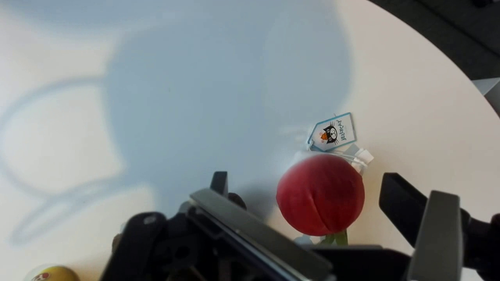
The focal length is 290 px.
Input: what length is the small printed tag at column 334, row 134
[A] 0.8 in
[B] 1.3 in
[C] 1.9 in
[D] 3.0 in
Output: [C]
Input: Quick check: the small printed tag at column 334, row 134 wider than 0.7 in?
[A] No
[B] Yes
Output: [B]
